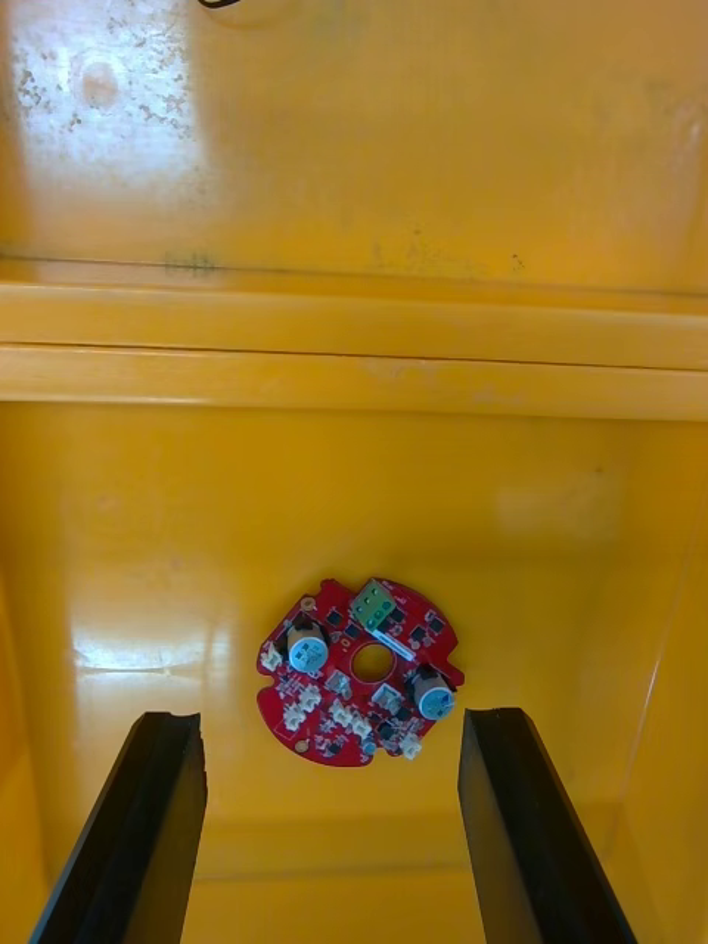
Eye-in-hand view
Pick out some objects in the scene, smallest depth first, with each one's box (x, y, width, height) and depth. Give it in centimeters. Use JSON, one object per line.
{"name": "yellow plastic bin", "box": [0, 0, 708, 944], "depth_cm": 15.1}
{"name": "red circuit board", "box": [257, 578, 208, 189], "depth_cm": 25.1}

